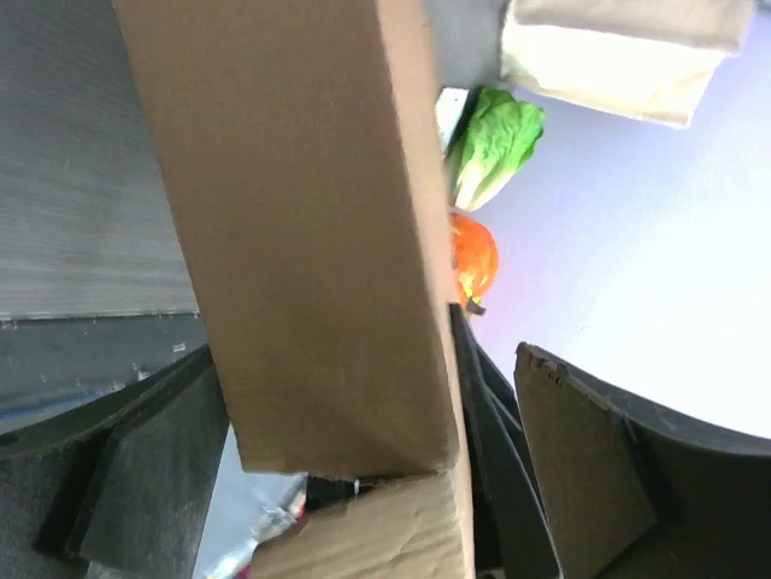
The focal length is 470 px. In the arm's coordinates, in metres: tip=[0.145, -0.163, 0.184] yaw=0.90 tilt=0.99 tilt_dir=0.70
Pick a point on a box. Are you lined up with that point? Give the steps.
Box: at (290, 109)
Where the gripper would land if it went straight down: (30, 135)
Gap right in the image ≈ 0.011 m
Gap up in the image ≈ 0.071 m
Image right, in the arm's axes = (cos(yaw), sin(yaw)) = (cos(0.90), sin(0.90)) = (0.622, 0.783)
Image up, in the arm's axes = (-sin(yaw), cos(yaw)) = (-0.783, 0.622)
Move = gap right × image right + gap up × image up = 0.011 × (0.622, 0.783) + 0.071 × (-0.783, 0.622) = (-0.049, 0.053) m
Target = tip + move = (0.145, -0.163) + (-0.049, 0.053) = (0.096, -0.110) m
Distance to move = √((-0.049)² + 0.053²) = 0.072 m
Lined up (within 0.02 m)? 0.072 ≥ 0.02, so no
